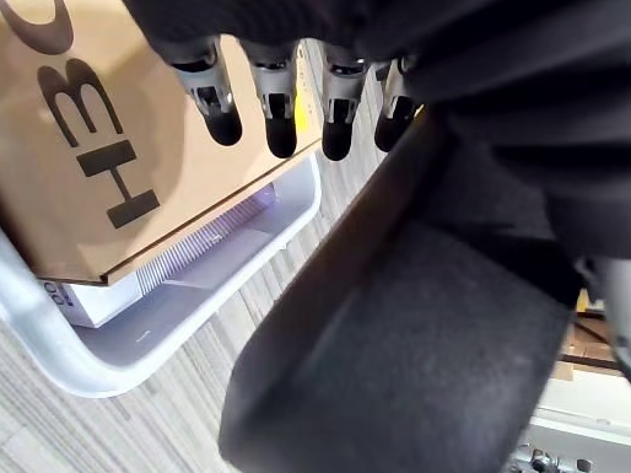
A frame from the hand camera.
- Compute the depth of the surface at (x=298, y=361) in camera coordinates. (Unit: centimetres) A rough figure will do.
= 8
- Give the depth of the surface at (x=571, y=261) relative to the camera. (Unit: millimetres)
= 81
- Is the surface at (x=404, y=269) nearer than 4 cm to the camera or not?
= No
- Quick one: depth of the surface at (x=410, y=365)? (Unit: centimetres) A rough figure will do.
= 8
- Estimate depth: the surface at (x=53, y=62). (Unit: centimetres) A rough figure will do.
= 24
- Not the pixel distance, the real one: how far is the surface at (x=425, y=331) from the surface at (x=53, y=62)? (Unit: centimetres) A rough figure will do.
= 28
